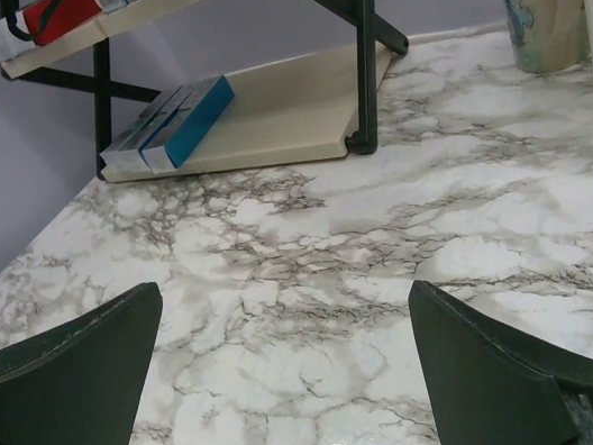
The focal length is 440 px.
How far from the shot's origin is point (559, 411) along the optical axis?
0.061 metres

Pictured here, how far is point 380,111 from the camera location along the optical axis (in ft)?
1.835

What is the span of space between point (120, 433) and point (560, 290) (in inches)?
11.55

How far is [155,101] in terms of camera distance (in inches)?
30.29

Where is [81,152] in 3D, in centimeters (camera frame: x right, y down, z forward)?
(-40.8, -13.3, 83.9)

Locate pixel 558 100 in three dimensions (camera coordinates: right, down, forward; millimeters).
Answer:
(258, -120, 431)

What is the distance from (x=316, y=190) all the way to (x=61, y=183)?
55.4cm

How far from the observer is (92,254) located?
2.058 ft

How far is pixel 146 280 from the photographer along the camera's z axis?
523 millimetres

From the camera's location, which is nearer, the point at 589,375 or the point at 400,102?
the point at 589,375

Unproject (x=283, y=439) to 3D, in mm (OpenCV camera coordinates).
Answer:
(-9, 156, 311)

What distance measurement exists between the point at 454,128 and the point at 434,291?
388 mm

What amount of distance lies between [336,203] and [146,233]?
28.1 centimetres

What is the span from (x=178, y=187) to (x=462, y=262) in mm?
440

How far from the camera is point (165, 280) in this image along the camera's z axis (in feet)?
1.663

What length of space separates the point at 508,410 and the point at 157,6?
1.581ft

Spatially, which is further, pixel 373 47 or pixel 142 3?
pixel 373 47

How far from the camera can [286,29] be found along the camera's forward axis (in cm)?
78.3

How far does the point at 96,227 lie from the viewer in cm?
68.2

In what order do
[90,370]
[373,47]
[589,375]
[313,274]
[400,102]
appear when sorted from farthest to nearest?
[400,102] > [373,47] > [313,274] > [90,370] > [589,375]

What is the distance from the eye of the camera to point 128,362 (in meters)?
0.120

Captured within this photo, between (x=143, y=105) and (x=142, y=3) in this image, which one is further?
(x=143, y=105)

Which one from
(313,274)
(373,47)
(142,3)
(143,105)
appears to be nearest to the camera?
(313,274)
